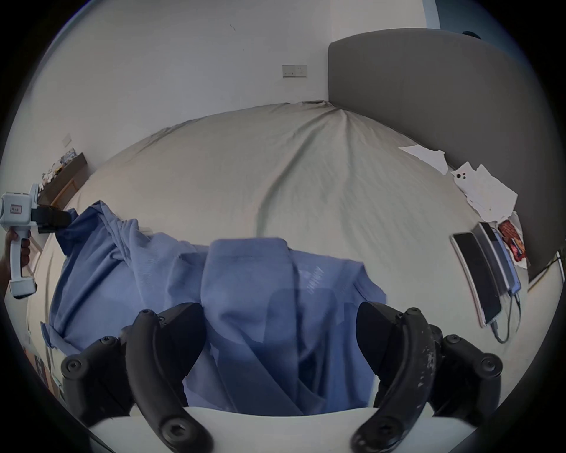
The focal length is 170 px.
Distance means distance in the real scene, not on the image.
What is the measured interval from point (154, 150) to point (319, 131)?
0.710m

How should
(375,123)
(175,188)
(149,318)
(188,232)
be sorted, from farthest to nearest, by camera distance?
(375,123), (175,188), (188,232), (149,318)

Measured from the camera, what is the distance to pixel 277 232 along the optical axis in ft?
0.688

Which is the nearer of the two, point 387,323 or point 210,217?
point 387,323

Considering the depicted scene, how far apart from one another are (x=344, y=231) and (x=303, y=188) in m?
0.104

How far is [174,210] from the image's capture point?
0.835 ft

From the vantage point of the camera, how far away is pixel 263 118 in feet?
2.162

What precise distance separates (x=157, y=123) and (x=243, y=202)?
1295 millimetres

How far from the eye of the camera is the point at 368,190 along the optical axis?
0.260 meters

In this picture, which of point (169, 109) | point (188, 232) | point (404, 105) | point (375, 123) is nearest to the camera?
point (188, 232)

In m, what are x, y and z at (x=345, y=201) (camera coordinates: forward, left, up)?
(0.243, -0.096, 0.038)

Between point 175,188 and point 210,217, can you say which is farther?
point 175,188

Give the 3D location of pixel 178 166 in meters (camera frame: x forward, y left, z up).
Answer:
(0.382, 0.288, 0.165)

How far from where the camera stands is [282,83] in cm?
89.4

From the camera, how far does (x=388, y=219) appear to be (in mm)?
213

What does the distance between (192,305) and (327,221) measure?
18.4 cm

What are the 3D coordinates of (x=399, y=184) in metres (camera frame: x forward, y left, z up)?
(0.270, -0.227, 0.082)

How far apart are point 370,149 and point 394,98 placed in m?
0.401

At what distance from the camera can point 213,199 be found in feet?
0.871

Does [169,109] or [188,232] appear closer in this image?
[188,232]

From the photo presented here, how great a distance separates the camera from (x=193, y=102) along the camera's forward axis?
2.791ft

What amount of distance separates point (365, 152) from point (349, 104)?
2.363 feet

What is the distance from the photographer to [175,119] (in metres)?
0.895
